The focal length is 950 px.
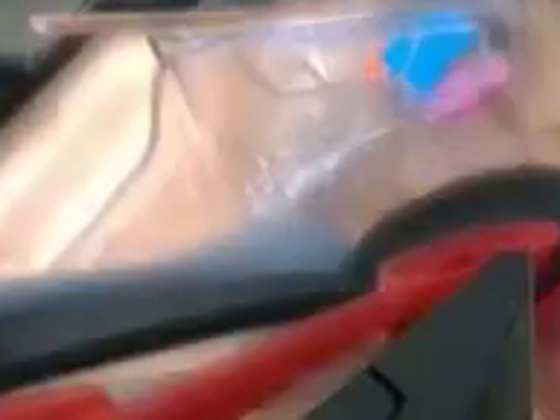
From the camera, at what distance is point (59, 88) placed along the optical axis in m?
0.523

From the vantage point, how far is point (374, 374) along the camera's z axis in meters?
0.076

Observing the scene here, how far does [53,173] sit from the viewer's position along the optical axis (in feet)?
1.488

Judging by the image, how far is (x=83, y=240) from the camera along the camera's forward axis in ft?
1.325
